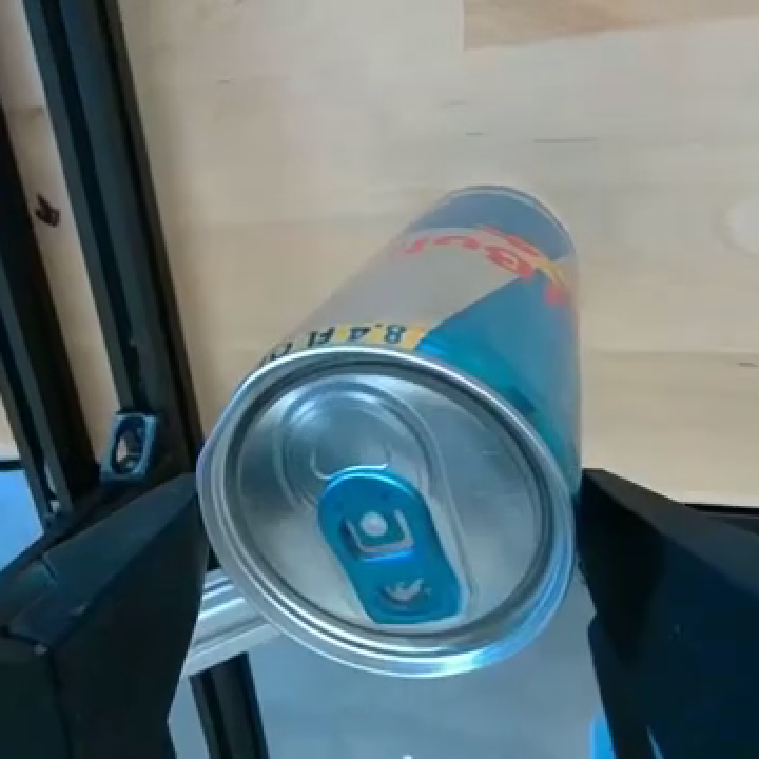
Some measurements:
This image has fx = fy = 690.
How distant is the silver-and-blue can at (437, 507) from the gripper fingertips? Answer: About 1.3 cm straight-line.
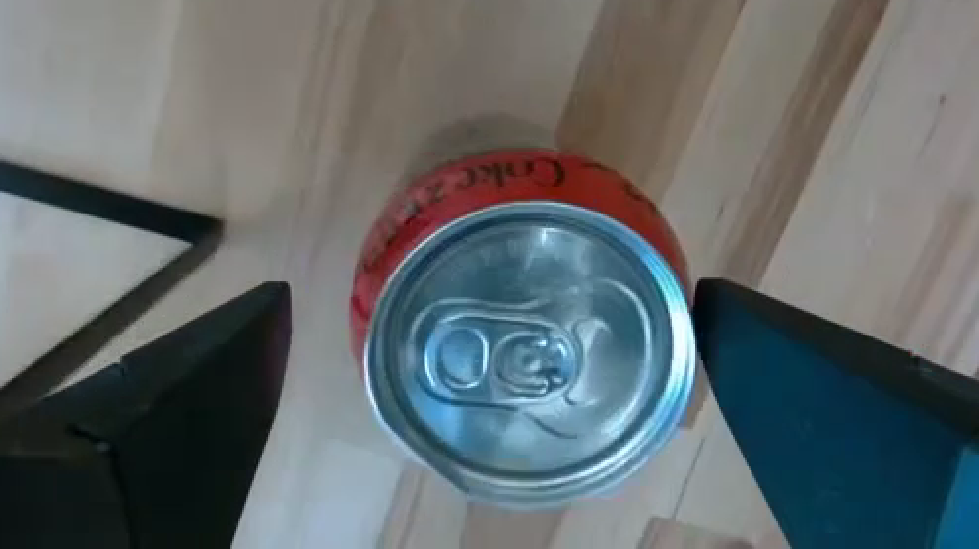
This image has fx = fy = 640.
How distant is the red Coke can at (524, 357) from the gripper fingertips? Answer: About 1.1 cm straight-line.
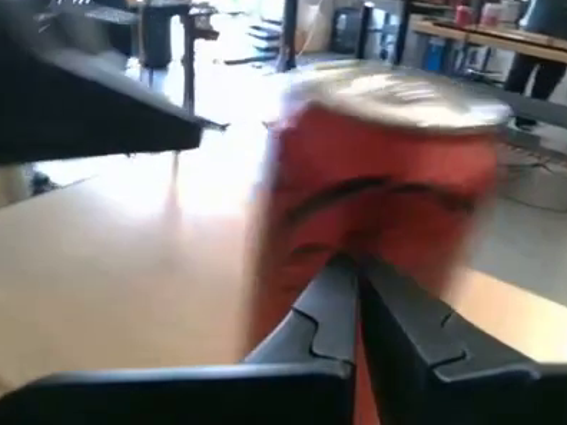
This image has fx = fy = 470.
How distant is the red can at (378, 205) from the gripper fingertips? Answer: About 1.7 cm straight-line.
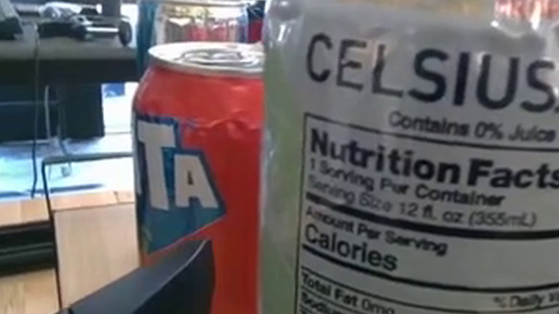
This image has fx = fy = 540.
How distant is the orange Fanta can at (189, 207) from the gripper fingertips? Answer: About 8.9 cm straight-line.
